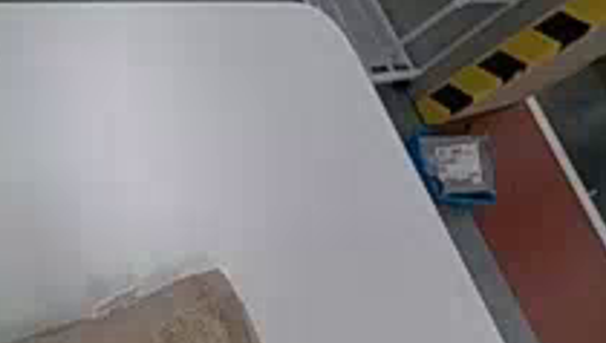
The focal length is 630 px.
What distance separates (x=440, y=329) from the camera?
1.300 ft

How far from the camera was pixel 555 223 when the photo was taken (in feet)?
8.139

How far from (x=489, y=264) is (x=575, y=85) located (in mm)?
1641

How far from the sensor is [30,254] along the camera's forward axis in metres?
0.245

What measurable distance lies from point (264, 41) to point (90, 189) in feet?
0.570

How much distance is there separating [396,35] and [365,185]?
1800 mm

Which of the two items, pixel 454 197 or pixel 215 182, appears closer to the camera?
pixel 215 182

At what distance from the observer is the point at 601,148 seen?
3.163m

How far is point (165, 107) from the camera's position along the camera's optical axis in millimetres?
331

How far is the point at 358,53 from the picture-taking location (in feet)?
6.386

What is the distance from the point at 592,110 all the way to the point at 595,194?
2.002ft

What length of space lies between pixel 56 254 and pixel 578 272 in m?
2.465

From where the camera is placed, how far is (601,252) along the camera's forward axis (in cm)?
262.4

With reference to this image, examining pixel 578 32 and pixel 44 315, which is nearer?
pixel 44 315

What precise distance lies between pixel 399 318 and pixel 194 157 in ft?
0.514

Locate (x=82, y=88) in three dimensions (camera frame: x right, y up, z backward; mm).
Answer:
(-109, 41, -301)

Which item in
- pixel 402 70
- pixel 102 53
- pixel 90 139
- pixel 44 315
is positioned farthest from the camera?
pixel 402 70

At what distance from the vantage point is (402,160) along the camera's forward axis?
44.7 centimetres

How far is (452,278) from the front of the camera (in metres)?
0.426

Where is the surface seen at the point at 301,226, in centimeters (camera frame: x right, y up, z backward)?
(-0.2, -3.2, -35.7)

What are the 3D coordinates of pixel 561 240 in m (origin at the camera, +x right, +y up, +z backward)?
(0.956, -0.265, -2.441)

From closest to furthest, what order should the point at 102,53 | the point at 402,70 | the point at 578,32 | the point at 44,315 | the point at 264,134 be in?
1. the point at 44,315
2. the point at 102,53
3. the point at 264,134
4. the point at 578,32
5. the point at 402,70

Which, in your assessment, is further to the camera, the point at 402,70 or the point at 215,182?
the point at 402,70
